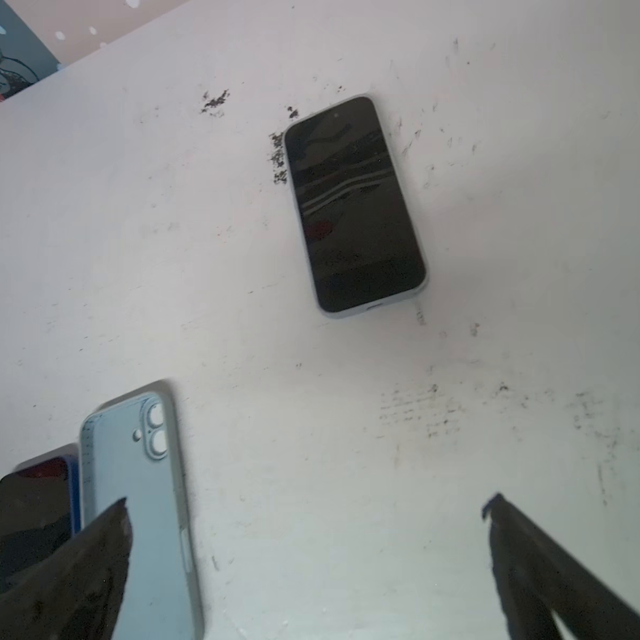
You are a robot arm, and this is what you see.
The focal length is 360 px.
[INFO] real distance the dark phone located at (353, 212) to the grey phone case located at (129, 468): 228 millimetres
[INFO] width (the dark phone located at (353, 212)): 70 millimetres
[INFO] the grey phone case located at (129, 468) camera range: 253 millimetres
